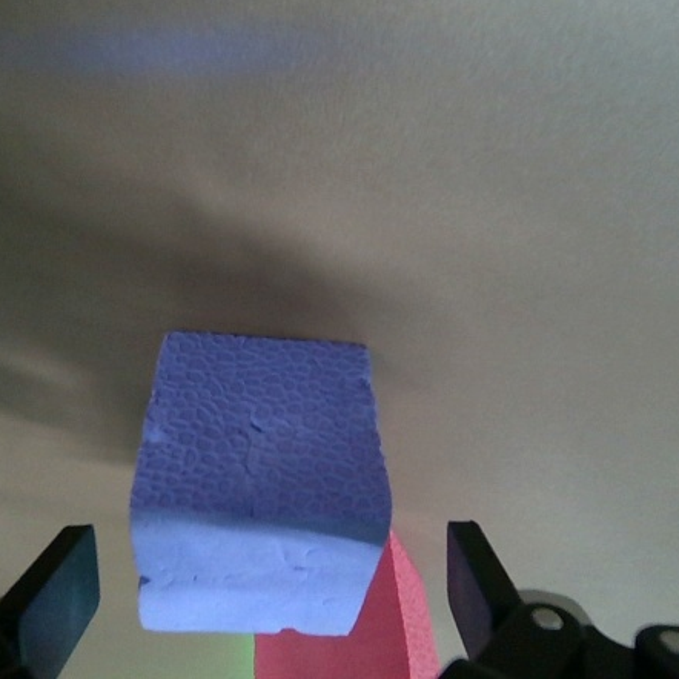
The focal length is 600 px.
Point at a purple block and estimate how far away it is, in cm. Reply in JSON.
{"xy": [263, 490], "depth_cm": 13.7}
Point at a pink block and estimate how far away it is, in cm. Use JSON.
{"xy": [389, 644], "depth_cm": 20.6}
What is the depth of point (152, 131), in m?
0.130
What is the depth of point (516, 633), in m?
0.100
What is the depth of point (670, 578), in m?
0.285
